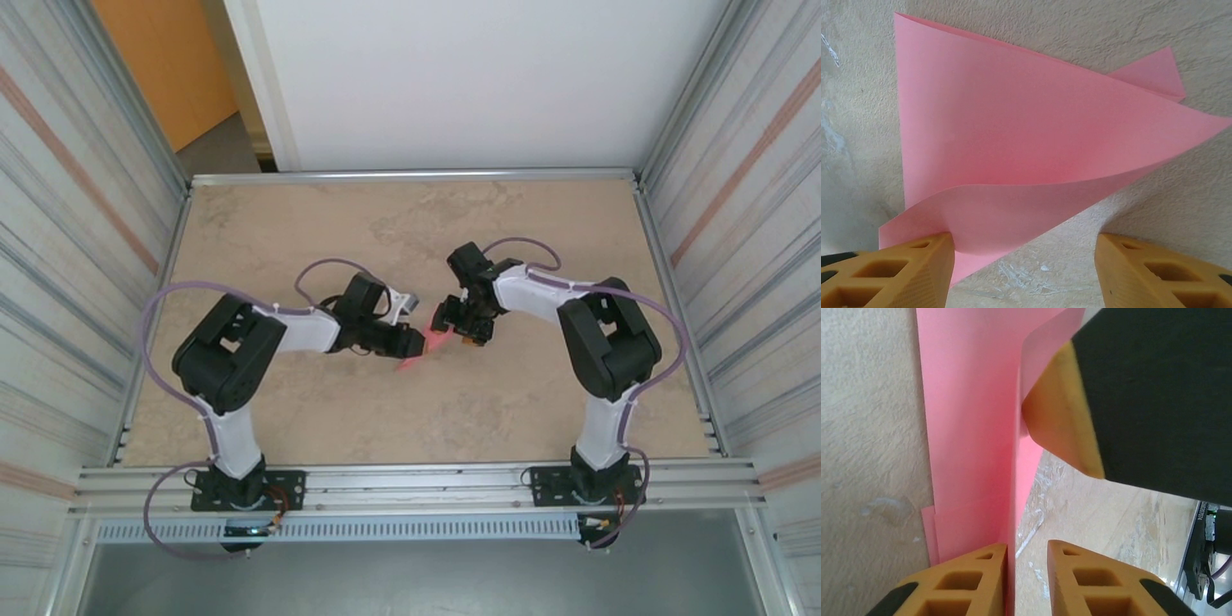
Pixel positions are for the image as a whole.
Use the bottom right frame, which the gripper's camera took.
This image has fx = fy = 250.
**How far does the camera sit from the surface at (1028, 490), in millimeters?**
Roughly 120 millimeters.

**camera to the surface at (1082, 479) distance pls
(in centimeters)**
Roughly 15.2 centimeters.

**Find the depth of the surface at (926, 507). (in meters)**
Roughly 0.085 meters.

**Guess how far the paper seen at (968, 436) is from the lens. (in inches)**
Roughly 3.8 inches.

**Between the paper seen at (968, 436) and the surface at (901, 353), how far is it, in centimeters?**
Roughly 3.5 centimeters.

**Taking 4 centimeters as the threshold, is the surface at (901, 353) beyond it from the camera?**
Yes.

